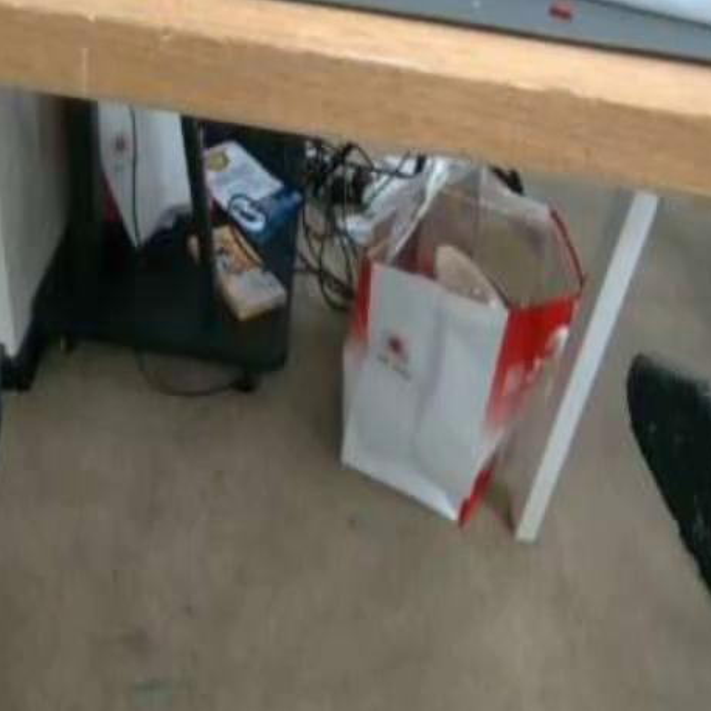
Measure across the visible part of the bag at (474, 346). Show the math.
Actual span ≈ 27.6 cm
Edges: (358, 285), (537, 380)
Apparent span = sqrt((537 - 358)^2 + (380 - 285)^2) = 203 px
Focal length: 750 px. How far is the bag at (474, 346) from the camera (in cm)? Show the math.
Depth = focal length * actual span / apparent span = 750 * 27.6 / 203 = 102.0 cm
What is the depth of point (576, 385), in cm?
102.3
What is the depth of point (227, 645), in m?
1.041
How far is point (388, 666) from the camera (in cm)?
104.2
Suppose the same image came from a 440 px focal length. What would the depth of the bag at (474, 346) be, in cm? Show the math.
Depth = focal length * actual span / apparent span = 440 * 27.6 / 203 = 59.8 cm
